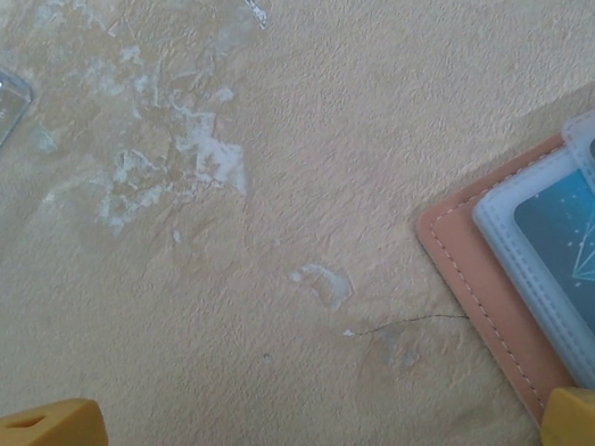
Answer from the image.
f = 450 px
For this frame, decide whether the end effector is aligned with the blue credit card at (563, 222) to within 0.05 m.
(a) Yes
(b) No

(b)

how far ahead of the gripper tips is the blue credit card at (563, 222) along its axis
(a) 0.05 m
(b) 0.02 m
(c) 0.03 m
(d) 0.04 m

(b)

